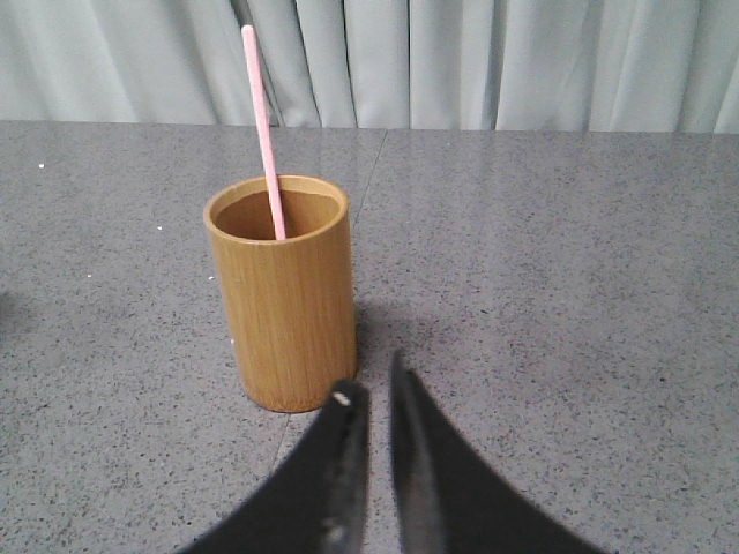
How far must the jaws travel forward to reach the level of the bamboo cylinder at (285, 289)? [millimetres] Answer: About 186 millimetres along the axis.
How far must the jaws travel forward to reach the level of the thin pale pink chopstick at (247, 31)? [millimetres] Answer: About 230 millimetres along the axis.
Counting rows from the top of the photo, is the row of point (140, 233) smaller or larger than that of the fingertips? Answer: The row number is smaller for point (140, 233).
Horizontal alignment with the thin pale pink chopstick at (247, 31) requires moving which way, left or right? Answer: Left, that's it.
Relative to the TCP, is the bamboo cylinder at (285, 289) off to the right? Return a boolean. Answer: False
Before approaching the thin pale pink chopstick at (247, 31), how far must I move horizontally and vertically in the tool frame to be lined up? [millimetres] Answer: Shift 68 millimetres left and 80 millimetres up.
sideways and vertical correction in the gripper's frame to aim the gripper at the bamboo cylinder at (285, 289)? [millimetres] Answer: Move 48 millimetres left and 50 millimetres down.
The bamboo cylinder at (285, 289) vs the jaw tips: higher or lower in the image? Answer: The bamboo cylinder at (285, 289) is higher in the image.
